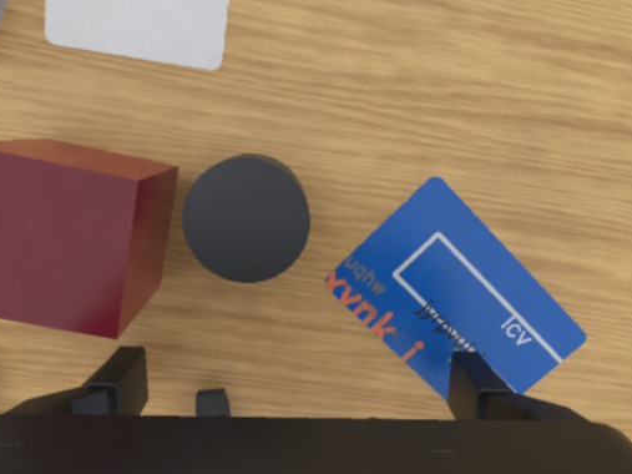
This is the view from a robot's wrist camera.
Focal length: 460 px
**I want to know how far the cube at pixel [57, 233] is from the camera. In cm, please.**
approximately 11.2 cm

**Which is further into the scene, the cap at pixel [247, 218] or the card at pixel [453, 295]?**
the card

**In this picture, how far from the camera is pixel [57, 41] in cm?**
approximately 14.0 cm

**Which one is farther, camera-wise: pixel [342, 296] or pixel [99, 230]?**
pixel [342, 296]

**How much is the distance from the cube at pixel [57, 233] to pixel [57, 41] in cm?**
approximately 6.7 cm

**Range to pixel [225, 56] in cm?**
approximately 14.5 cm

